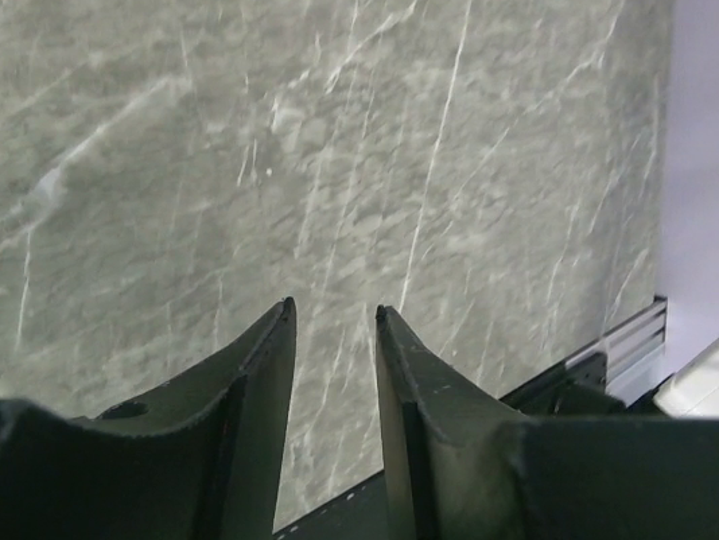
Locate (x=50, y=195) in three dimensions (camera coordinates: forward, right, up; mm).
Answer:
(253, -151, 36)

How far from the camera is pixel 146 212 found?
0.28 meters

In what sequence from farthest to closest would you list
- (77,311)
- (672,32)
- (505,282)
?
(672,32)
(505,282)
(77,311)

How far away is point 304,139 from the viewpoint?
13.32 inches

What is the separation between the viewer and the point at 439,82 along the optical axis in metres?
0.41

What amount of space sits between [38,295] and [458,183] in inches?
12.35

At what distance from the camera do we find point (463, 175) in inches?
17.36

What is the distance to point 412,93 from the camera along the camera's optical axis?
390mm

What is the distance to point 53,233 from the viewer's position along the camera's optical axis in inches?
10.12

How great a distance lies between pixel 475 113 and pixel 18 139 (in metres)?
0.33

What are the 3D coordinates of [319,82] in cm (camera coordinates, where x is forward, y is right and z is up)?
(33.7, -2.6, 12.1)

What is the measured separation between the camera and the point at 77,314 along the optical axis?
27.1 cm

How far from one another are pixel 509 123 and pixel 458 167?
0.255 feet

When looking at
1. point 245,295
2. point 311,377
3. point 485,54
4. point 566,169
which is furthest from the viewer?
point 566,169

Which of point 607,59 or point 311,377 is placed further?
point 607,59

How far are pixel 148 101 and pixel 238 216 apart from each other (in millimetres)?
82

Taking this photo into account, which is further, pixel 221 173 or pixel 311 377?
pixel 311 377

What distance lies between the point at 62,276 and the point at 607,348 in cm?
62.8

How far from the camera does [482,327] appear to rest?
49.5cm

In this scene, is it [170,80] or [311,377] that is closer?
[170,80]

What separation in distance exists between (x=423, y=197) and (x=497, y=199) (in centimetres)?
9.7

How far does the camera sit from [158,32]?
0.27 metres

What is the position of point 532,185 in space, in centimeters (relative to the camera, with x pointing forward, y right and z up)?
(50.8, 16.8, 8.2)
